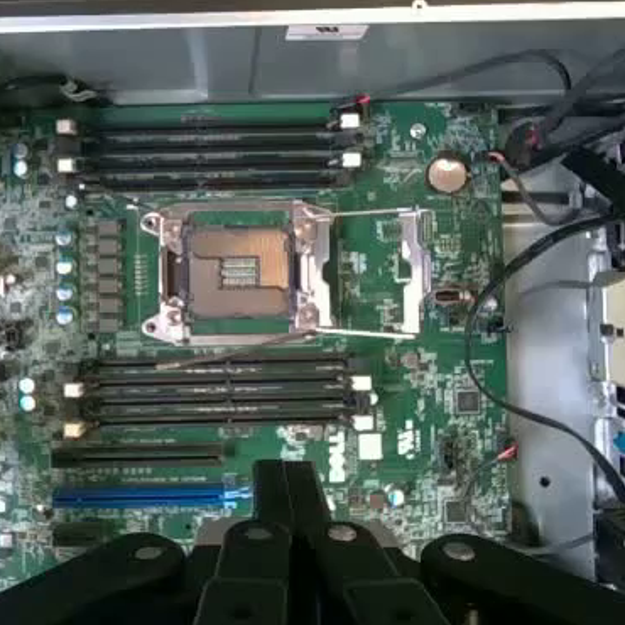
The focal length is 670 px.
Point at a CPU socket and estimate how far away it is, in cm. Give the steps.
Location: (244, 282)
Edge pixels: (159, 273), (321, 273)
Apparent span = 321 − 159 = 162 px
Physical span ≈ 8.6 cm
Depth = focal length × physical span ÷ apparent span = 670 × 8.6 ÷ 162 = 35.6 cm
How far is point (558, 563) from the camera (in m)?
0.358
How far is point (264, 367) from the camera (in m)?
0.355
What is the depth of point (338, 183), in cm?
35.4
